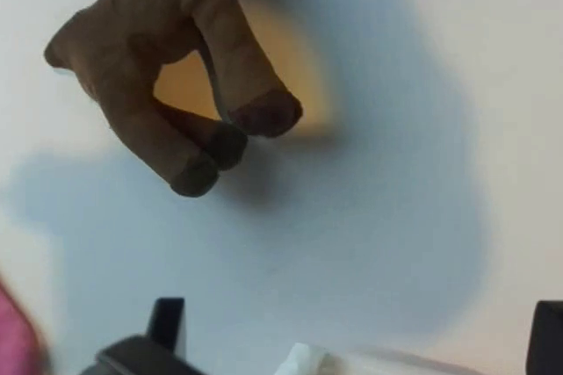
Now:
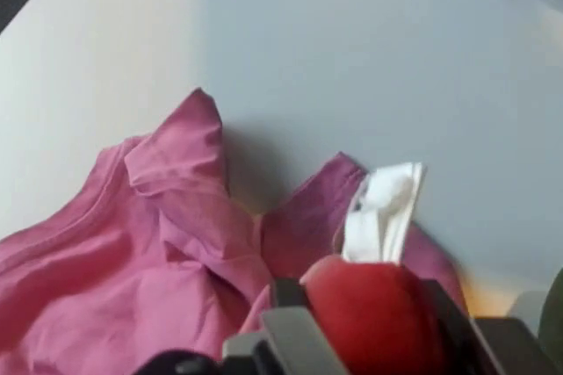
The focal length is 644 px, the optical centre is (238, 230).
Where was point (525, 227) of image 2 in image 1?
[86, 312]
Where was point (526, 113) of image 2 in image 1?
[100, 232]
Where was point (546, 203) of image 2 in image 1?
[102, 297]
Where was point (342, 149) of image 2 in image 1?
out of view
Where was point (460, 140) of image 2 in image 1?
[54, 243]
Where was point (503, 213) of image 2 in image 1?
[74, 300]
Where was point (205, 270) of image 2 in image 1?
out of view
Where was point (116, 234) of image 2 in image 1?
out of view
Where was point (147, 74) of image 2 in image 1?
out of view
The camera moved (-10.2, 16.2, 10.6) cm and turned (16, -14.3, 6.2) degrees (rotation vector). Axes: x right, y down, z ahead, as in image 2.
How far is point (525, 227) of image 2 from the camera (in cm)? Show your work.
Same point in image 1: (86, 312)
Lens distortion: small
Without the rotation = (86, 312) rotated by (-16, 14.3, -6.2) degrees = (265, 511)
Disparity in y = 511 − 227 = 284 px
Pixels from centre = 511 − 230 = 281 px
Depth = (focal length × move down − pixels from centre × move ahead) ÷ disparity = (644 × 16.2 − 281 × 10.6) ÷ 284 = (10432.8 − 2978.6) ÷ 284 = 7454.2 ÷ 284 = 26.2 cm
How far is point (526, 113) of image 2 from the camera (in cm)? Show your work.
Same point in image 1: (100, 232)
Lens distortion: small
Without the rotation = (100, 232) rotated by (-16, 14.3, -6.2) degrees = (272, 422)
Disparity in y = 422 − 113 = 309 px
Pixels from centre = 422 − 230 = 192 px
Depth = (focal length × move down − pixels from centre × move ahead) ÷ disparity = (644 × 16.2 − 192 × 10.6) ÷ 309 = (10432.8 − 2035.2) ÷ 309 = 8397.6 ÷ 309 = 27.2 cm
